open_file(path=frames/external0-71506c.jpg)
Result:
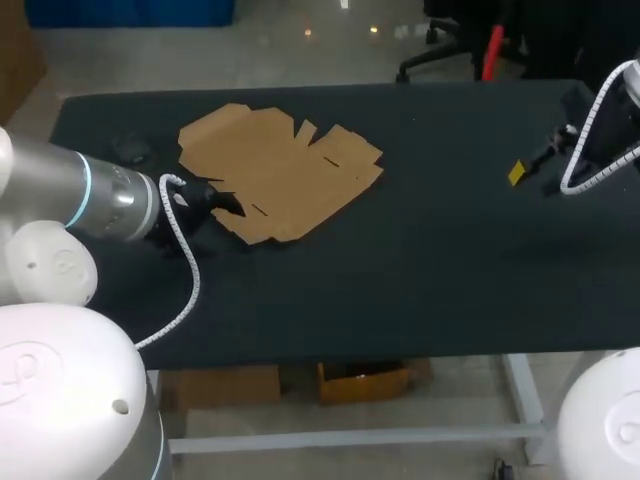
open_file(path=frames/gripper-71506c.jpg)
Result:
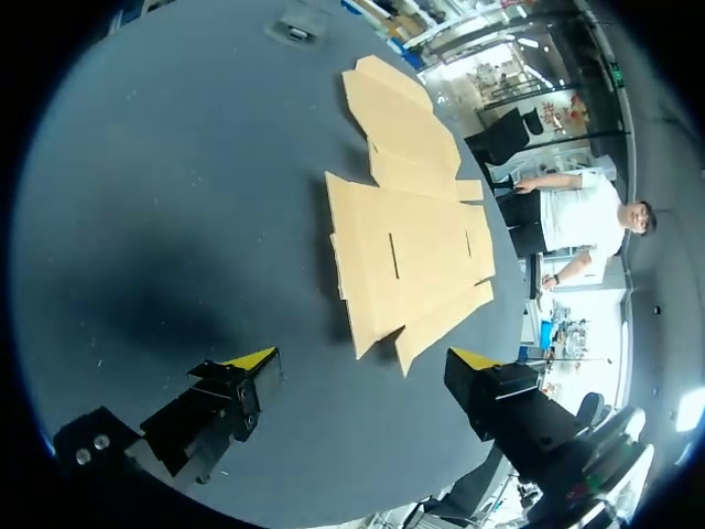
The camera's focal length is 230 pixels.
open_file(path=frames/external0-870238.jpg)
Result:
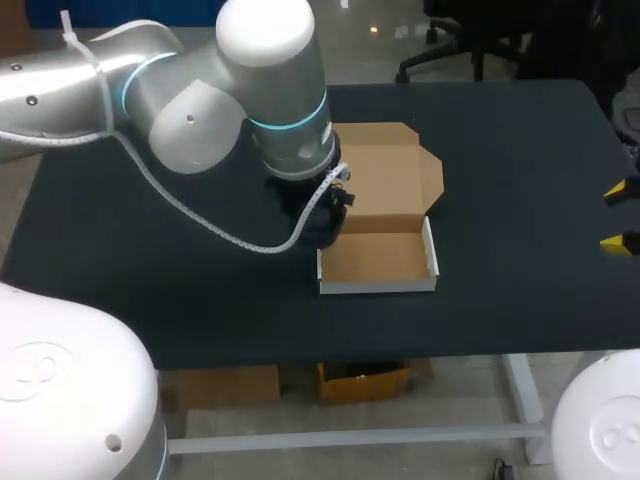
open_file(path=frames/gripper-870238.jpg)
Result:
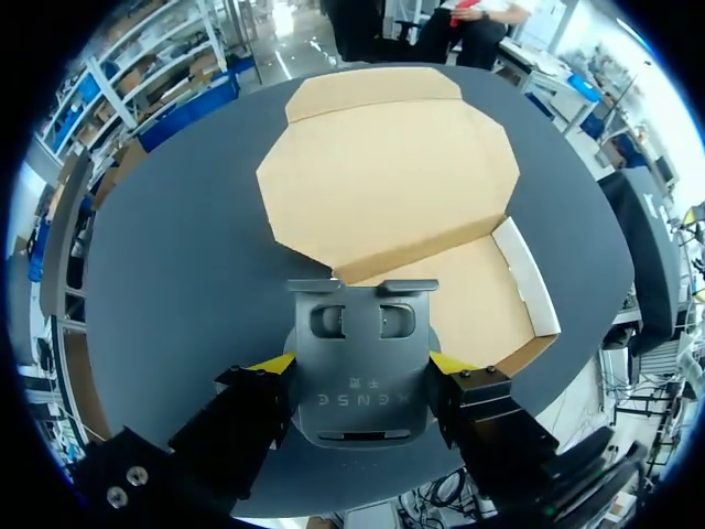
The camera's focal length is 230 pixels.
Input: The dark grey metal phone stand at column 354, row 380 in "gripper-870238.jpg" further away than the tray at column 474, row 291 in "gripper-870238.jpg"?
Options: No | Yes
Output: No
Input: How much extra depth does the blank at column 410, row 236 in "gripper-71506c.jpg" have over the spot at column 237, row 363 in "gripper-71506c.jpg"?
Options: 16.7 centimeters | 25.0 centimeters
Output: 16.7 centimeters
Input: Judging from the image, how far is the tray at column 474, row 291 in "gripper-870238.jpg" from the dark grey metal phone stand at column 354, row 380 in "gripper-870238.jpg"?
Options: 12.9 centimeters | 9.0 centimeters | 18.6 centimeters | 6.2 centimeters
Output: 18.6 centimeters
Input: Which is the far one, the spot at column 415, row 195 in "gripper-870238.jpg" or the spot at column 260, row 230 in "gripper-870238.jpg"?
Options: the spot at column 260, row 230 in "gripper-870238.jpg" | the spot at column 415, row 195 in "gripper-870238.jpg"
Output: the spot at column 260, row 230 in "gripper-870238.jpg"
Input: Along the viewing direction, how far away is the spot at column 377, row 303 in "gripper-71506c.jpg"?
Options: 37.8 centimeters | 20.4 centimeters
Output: 20.4 centimeters
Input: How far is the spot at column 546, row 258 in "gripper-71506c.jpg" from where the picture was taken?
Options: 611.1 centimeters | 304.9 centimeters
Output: 304.9 centimeters
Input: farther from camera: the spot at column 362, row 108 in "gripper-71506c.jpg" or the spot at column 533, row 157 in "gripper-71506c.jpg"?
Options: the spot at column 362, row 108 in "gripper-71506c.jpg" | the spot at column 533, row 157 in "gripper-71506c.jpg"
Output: the spot at column 533, row 157 in "gripper-71506c.jpg"
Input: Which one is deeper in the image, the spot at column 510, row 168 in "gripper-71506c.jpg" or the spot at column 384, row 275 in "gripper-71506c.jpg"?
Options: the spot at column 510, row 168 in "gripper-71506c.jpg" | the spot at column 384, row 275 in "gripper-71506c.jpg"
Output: the spot at column 510, row 168 in "gripper-71506c.jpg"
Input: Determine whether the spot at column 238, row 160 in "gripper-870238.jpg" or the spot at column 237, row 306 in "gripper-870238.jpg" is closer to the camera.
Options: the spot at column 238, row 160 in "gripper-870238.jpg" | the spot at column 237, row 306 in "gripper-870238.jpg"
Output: the spot at column 237, row 306 in "gripper-870238.jpg"
